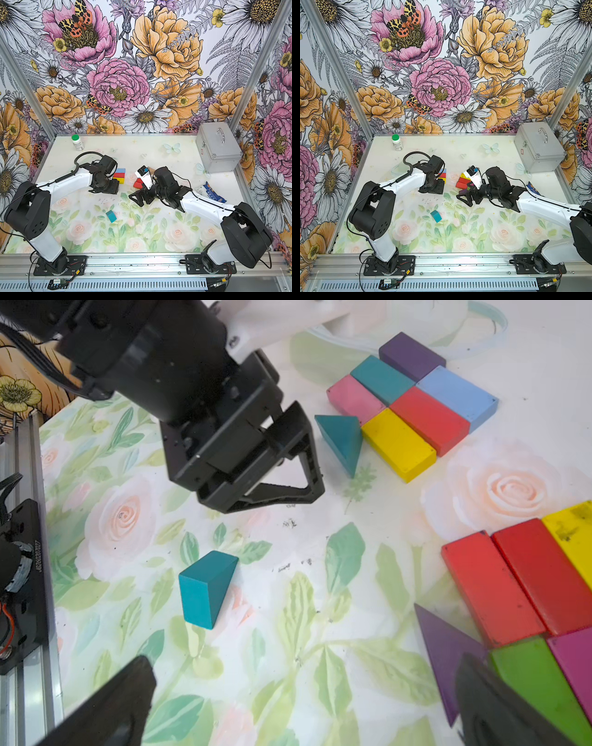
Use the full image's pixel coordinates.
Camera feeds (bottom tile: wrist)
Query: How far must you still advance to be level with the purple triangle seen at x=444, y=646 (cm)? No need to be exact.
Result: Roughly 5 centimeters ahead of the tips.
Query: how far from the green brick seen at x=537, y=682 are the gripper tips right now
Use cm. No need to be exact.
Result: 14 centimeters from the fingertips.
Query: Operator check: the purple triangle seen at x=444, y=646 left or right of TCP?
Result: My answer: right.
